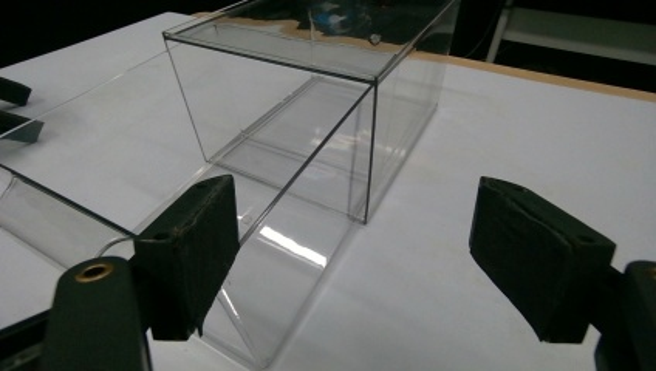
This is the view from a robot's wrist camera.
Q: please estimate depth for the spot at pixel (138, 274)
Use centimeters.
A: 6.5 centimeters
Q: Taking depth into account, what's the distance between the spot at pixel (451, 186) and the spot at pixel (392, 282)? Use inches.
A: 4.1 inches
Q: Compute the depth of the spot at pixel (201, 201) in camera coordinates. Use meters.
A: 0.078 meters
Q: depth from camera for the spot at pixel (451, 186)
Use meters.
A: 0.273 meters
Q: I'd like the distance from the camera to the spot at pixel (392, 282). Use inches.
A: 8.3 inches
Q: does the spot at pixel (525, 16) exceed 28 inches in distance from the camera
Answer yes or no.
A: yes
